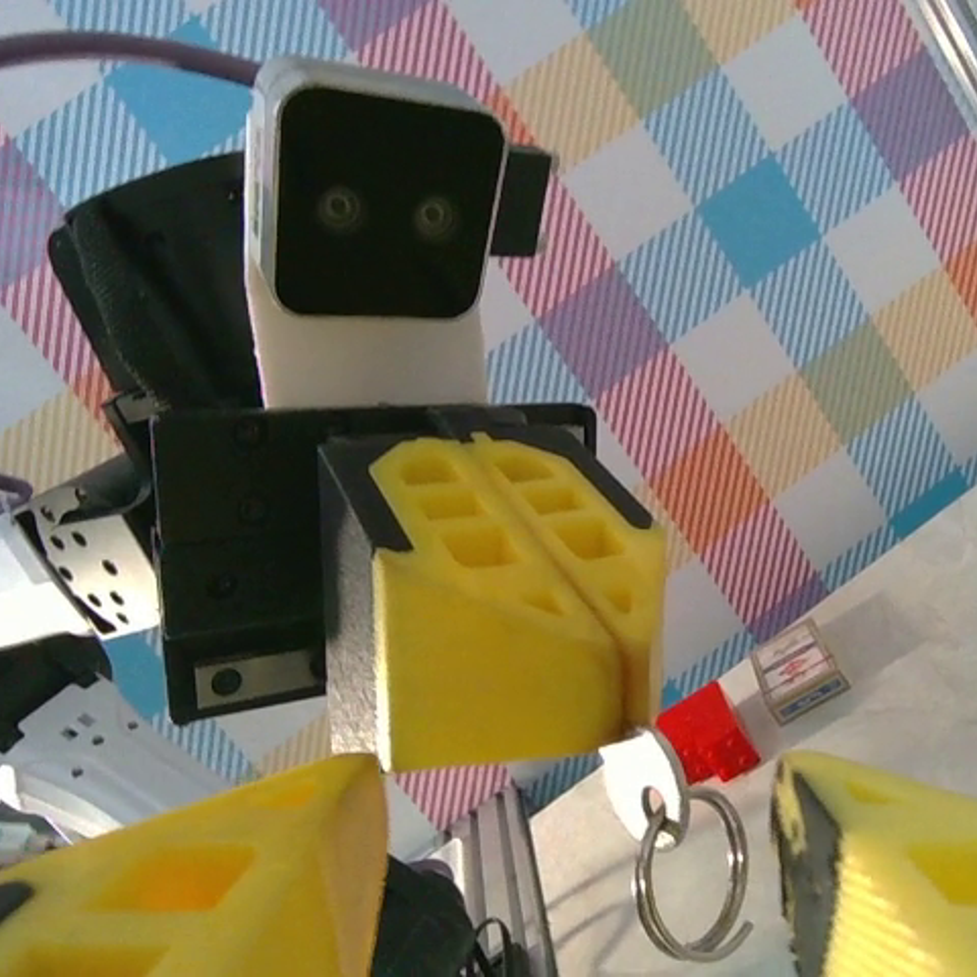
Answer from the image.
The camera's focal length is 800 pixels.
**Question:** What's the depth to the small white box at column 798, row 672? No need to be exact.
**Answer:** Approx. 58 centimeters

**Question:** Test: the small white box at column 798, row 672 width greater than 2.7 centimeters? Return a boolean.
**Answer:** True

